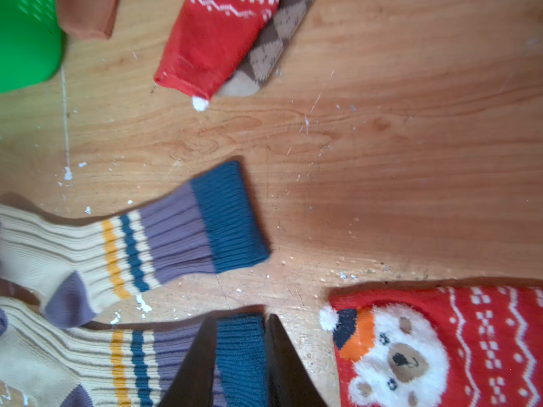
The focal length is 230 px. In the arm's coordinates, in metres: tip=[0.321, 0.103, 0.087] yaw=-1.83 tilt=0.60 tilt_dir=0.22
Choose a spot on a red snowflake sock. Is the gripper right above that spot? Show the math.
Red snowflake sock: at (469, 346)
Going straight down, the gripper lands at: (275, 280)
Offset right in the picture ≈ 0.110 m
Offset up in the picture ≈ -0.025 m
Picture right, in the arm's axes = (cos(yaw), sin(yaw)) = (cos(-1.83), sin(-1.83)) = (-0.256, -0.967)
Picture up, in the arm's axes = (-sin(yaw), cos(yaw)) = (0.967, -0.256)
Move = offset right · picture right + offset up · picture up = 0.110 · (-0.256, -0.967) + (-0.025) · (0.967, -0.256) = (-0.052, -0.100) m
Goal = tip + move = (0.321, 0.103) + (-0.052, -0.100) = (0.269, 0.003) m
Length of the move = √((-0.052)² + (-0.100)²) = 0.113 m
Lined up (within 0.02 m)? 0.113 ≥ 0.02, so no
